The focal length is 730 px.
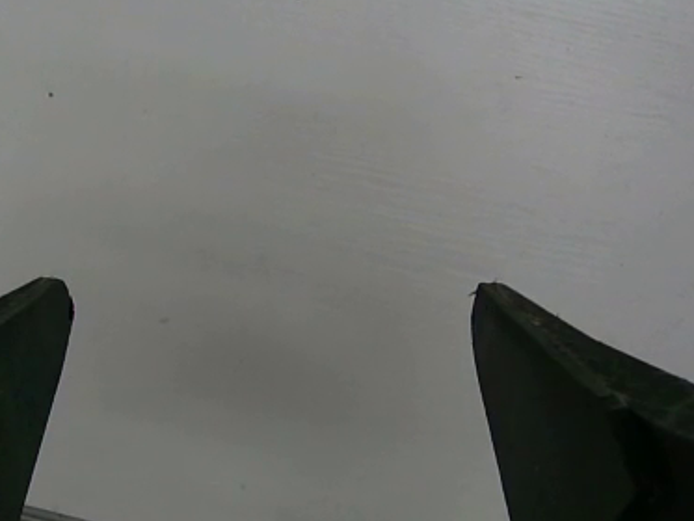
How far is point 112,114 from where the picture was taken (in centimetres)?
35.9

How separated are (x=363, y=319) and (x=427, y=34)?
0.145 m

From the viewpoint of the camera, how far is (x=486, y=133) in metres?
0.353

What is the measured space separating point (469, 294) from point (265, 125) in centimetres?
13.3

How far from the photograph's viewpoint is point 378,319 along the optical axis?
382 millimetres

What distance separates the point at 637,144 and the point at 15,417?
311 mm

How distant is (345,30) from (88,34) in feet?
0.419

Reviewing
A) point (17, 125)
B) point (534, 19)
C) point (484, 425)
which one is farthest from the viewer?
point (484, 425)

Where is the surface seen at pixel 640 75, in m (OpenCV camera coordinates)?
(0.136, -0.086, 0.343)

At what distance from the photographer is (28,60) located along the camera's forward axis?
35.3cm

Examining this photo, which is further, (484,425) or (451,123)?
(484,425)

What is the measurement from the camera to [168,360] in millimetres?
394

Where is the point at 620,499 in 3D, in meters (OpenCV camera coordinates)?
(0.030, 0.026, 0.084)

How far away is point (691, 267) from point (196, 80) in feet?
0.848

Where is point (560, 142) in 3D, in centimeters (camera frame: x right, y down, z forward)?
(10.2, -5.7, 35.3)

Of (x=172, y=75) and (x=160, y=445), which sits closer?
(x=172, y=75)

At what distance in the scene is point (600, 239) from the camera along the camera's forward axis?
365 mm

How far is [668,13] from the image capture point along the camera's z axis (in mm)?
336

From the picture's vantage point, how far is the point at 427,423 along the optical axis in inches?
15.61

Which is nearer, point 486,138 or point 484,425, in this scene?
point 486,138

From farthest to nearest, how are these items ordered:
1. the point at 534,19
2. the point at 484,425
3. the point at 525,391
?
1. the point at 484,425
2. the point at 534,19
3. the point at 525,391

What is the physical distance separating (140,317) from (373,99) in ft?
0.552

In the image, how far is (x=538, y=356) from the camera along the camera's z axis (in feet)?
0.360
